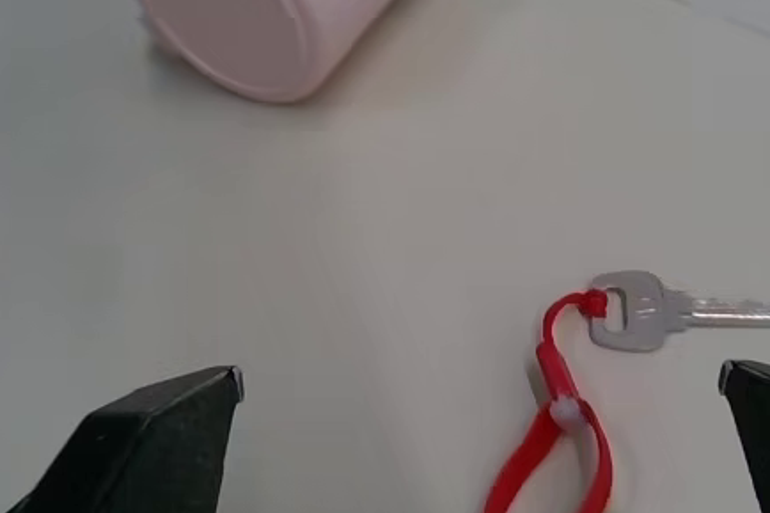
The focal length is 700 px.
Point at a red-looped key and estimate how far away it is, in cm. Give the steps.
Location: (545, 432)
Edges: (517, 449), (610, 479)
Size in the image = sqrt((610 - 517)**2 + (479 - 449)**2) = 98 px
True size ~ 2.0 cm
Distance from the camera = focal length * true size / size in the image = 700 * 2.0 / 98 = 14.3 cm
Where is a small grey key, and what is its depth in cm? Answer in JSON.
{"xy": [655, 311], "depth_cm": 17.3}
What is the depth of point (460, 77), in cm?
23.0
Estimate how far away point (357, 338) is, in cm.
17.0
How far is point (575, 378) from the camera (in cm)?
16.4
